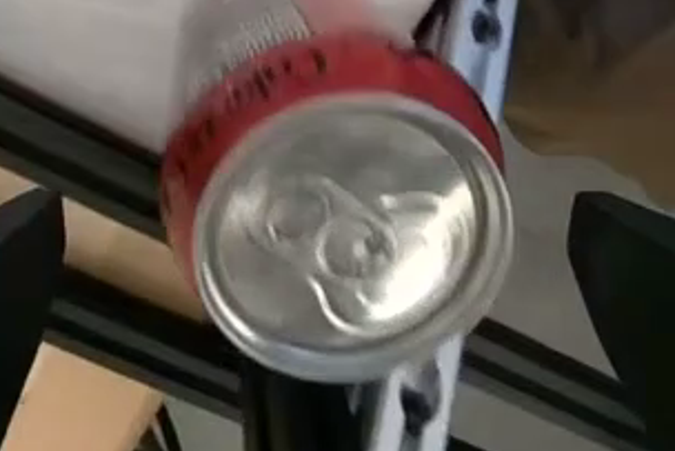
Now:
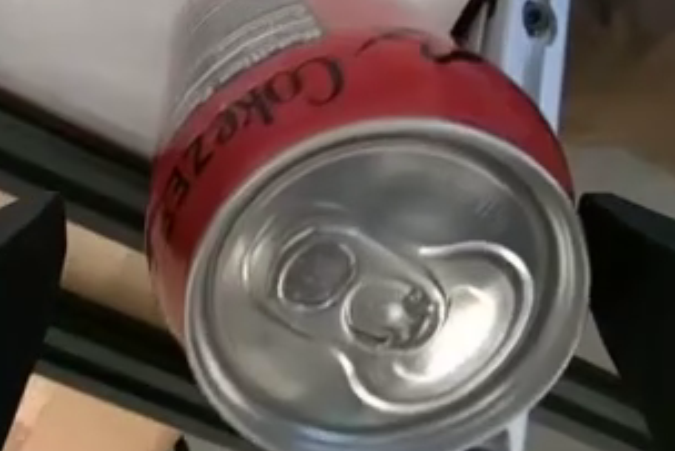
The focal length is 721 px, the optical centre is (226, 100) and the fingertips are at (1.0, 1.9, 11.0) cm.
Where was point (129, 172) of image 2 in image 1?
[131, 161]
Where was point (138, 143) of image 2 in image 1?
[138, 135]
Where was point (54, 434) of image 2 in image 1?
[53, 395]
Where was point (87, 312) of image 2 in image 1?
[85, 286]
